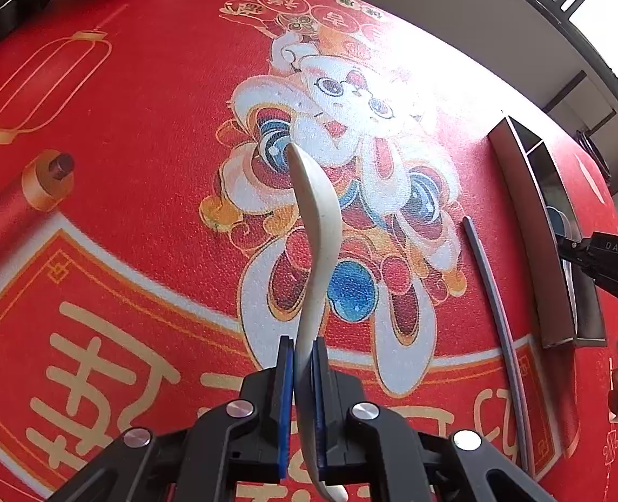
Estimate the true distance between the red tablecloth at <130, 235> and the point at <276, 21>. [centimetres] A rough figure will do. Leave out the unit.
30
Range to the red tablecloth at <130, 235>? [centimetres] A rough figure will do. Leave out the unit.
16
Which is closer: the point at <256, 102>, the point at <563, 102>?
point at <256, 102>
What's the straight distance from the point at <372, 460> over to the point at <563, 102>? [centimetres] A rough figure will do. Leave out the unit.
178
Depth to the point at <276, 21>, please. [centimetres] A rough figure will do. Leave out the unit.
31
